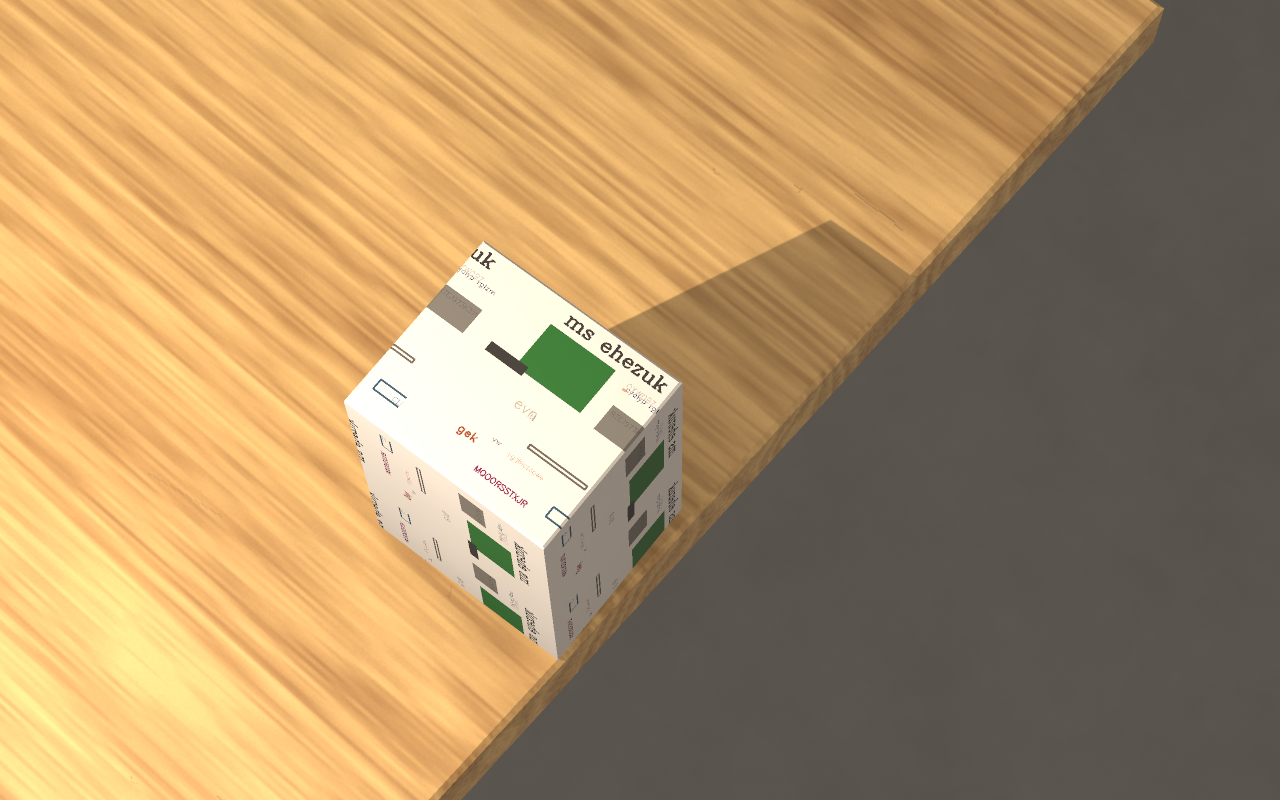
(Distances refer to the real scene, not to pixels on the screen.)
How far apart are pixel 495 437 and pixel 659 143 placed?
0.654 feet

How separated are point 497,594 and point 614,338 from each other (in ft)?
0.365

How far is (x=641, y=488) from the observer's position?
91.7cm

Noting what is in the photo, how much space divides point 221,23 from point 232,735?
0.264m

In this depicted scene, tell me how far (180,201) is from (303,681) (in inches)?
7.17

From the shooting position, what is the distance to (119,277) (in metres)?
1.019

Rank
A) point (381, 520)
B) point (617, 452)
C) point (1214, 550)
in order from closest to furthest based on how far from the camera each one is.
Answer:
point (617, 452) → point (381, 520) → point (1214, 550)

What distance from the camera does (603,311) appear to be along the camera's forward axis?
39.85 inches

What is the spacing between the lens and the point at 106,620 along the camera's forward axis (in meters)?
0.973

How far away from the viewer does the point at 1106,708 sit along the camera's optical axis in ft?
5.638

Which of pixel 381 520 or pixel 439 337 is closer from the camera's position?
pixel 439 337

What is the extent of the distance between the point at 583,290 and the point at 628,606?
11.2 centimetres

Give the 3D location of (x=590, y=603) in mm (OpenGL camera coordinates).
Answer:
(-16, -66, -955)

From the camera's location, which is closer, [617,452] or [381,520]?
[617,452]

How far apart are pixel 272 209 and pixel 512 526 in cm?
21.6

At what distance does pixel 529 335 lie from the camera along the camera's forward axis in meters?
0.883

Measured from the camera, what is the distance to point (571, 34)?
41.41 inches

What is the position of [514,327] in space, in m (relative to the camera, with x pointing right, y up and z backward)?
(-0.038, 0.022, -0.884)

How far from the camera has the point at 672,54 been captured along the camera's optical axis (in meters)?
1.048

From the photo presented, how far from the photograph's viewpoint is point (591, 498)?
0.870 metres

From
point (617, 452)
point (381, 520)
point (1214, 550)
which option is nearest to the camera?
point (617, 452)

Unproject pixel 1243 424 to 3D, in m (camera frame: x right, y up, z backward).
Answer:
(0.368, -0.015, -1.783)

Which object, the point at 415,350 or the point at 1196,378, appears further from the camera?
the point at 1196,378
